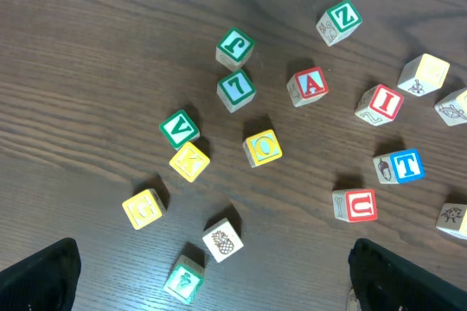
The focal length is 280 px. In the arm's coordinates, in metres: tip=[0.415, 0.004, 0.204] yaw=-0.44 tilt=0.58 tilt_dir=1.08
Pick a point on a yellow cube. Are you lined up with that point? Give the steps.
Yellow cube: at (189, 161)
Where the gripper would land: (203, 211)
Offset right in the image ≈ -0.015 m
Offset up in the image ≈ 0.051 m
Image right, in the arm's axes = (cos(yaw), sin(yaw)) = (cos(-0.44), sin(-0.44)) = (0.905, -0.426)
Image up, in the arm's axes = (-sin(yaw), cos(yaw)) = (0.426, 0.905)
Move = offset right × image right + offset up × image up = -0.015 × (0.905, -0.426) + 0.051 × (0.426, 0.905) = (0.008, 0.053) m
New position = tip + move = (0.415, 0.004) + (0.008, 0.053) = (0.423, 0.057) m
Distance to move = √(0.008² + 0.053²) = 0.054 m
Lined up (within 0.02 m)? 0.054 ≥ 0.02, so no
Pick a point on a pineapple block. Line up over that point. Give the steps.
Pineapple block: at (220, 238)
Where the gripper would land: (203, 211)
Offset right in the image ≈ 0.016 m
Offset up in the image ≈ -0.023 m
Image right, in the arm's axes = (cos(yaw), sin(yaw)) = (cos(-0.44), sin(-0.44)) = (0.905, -0.426)
Image up, in the arm's axes = (-sin(yaw), cos(yaw)) = (0.426, 0.905)
Move = offset right × image right + offset up × image up = 0.016 × (0.905, -0.426) + (-0.023) × (0.426, 0.905) = (0.005, -0.028) m
New position = tip + move = (0.415, 0.004) + (0.005, -0.028) = (0.420, -0.024) m
Distance to move = √(0.005² + (-0.028)²) = 0.028 m
Lined up before moving (within 0.02 m)? 0.028 ≥ 0.02, so no
